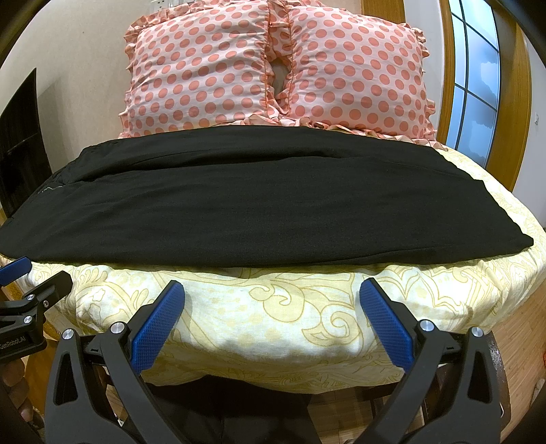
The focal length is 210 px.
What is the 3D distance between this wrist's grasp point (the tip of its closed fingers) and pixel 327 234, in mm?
44

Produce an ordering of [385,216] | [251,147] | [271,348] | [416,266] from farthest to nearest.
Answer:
[251,147], [385,216], [416,266], [271,348]

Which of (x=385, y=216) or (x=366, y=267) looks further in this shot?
(x=385, y=216)

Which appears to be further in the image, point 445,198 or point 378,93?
point 378,93

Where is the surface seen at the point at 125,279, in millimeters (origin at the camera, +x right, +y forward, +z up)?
(-97, 109, -38)

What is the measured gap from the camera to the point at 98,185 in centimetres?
22.9

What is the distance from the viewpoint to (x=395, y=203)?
0.526ft

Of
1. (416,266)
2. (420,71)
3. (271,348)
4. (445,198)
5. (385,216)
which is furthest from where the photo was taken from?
(420,71)

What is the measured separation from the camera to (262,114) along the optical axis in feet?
1.504

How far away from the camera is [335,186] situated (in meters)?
0.187

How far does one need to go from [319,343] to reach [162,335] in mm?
70

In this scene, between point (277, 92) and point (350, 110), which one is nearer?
point (350, 110)

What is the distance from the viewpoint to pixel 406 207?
6.10 inches

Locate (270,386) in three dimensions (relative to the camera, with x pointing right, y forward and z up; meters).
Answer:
(-0.001, 0.099, -0.099)

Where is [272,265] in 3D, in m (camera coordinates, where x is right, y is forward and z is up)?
(0.000, 0.118, -0.024)

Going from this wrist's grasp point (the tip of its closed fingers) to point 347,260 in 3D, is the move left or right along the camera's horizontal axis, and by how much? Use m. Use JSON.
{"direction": "right", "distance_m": 0.041}

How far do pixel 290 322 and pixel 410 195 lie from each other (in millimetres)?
165

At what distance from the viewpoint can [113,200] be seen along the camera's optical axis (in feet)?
0.622

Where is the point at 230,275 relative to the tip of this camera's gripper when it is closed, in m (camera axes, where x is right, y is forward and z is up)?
(-0.026, -0.012, 0.006)

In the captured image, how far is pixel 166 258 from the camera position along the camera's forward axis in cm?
11.9

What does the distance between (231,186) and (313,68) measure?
16.12 inches

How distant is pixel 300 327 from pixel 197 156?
24.9 centimetres

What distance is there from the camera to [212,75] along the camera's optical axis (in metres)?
0.412

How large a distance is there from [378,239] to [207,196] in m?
0.144

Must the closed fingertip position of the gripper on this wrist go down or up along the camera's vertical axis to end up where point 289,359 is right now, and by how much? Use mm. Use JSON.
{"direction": "down", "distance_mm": 27}

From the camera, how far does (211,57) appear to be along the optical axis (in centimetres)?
39.0

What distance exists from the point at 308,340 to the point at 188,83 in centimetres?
57.1
